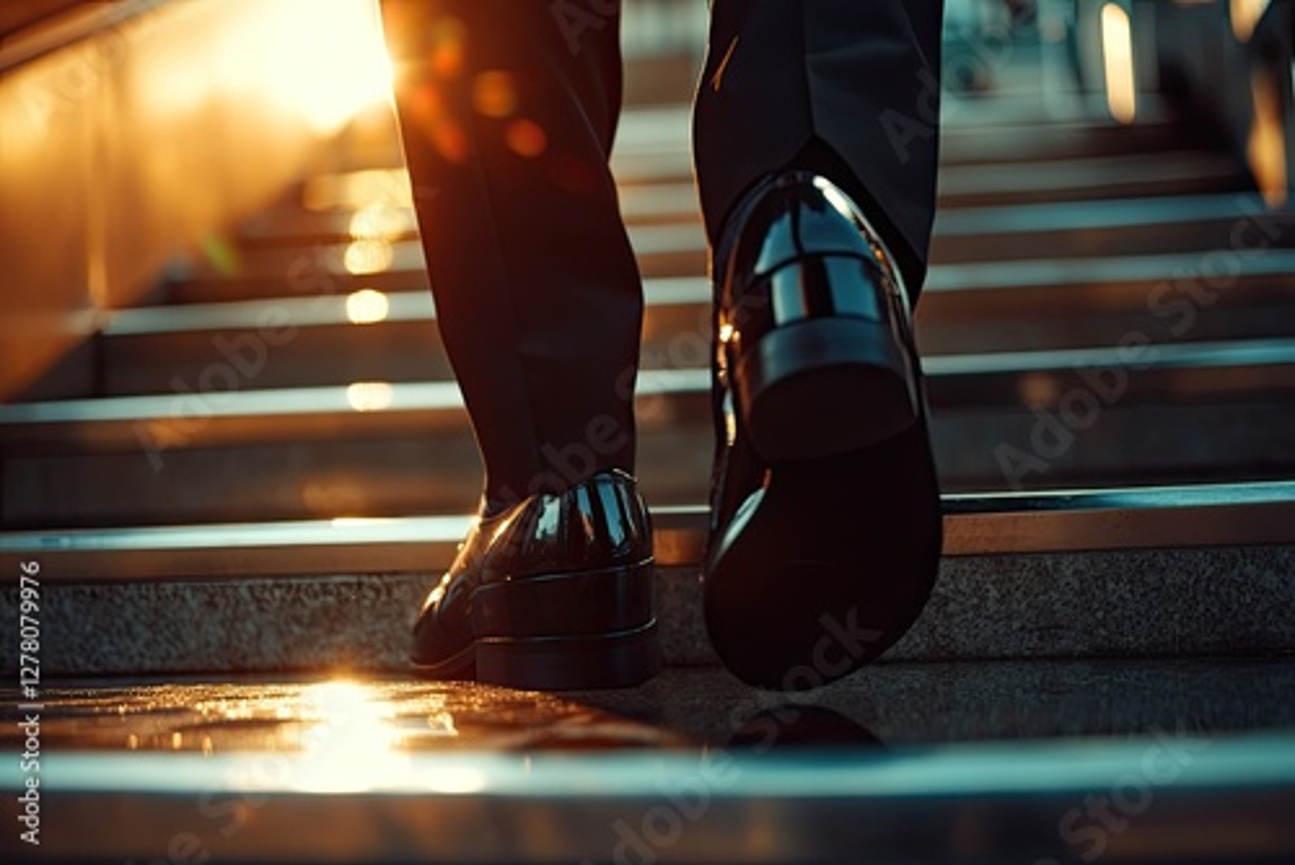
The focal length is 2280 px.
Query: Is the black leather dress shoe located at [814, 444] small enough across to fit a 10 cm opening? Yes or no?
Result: yes
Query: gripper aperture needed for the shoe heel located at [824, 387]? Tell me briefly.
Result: roughly 7.1 cm
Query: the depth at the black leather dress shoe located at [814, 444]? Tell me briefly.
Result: About 91.9 cm from the camera.
